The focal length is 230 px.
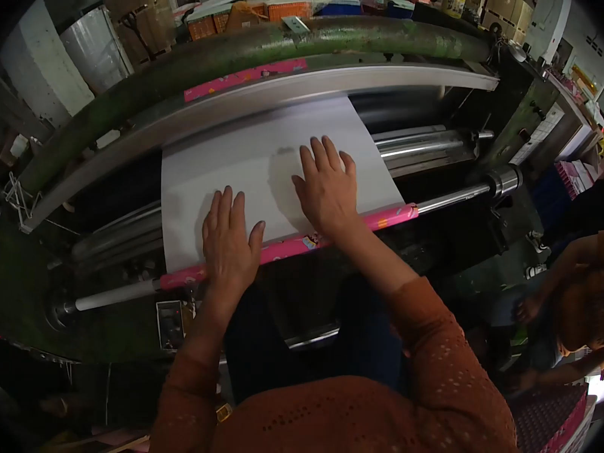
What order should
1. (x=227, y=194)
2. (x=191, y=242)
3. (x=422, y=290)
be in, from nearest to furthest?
(x=422, y=290) → (x=227, y=194) → (x=191, y=242)

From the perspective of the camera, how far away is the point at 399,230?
2.614 ft

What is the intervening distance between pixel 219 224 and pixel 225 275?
0.075 m

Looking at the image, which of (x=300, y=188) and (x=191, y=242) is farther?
(x=191, y=242)

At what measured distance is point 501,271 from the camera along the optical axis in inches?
40.89

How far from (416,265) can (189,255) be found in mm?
814

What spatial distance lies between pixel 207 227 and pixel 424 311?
338mm

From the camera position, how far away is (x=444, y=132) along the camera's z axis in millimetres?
467

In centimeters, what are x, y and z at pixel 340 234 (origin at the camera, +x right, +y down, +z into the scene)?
(5.3, 1.1, 31.2)

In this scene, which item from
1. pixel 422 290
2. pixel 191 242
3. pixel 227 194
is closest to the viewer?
pixel 422 290

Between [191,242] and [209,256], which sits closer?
[209,256]

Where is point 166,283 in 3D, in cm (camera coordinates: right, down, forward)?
(-24.0, 10.0, 35.1)

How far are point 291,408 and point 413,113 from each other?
686 mm

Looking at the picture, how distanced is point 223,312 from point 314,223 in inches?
7.31

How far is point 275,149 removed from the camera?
0.446 meters

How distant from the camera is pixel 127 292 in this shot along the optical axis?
32.8cm

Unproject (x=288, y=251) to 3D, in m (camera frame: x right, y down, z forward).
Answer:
(-0.021, 0.039, 0.360)

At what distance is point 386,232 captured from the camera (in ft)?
2.657

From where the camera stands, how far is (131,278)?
0.695 meters

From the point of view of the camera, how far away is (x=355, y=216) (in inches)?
12.95

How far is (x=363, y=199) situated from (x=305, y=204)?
0.131m

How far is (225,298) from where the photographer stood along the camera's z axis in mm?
303
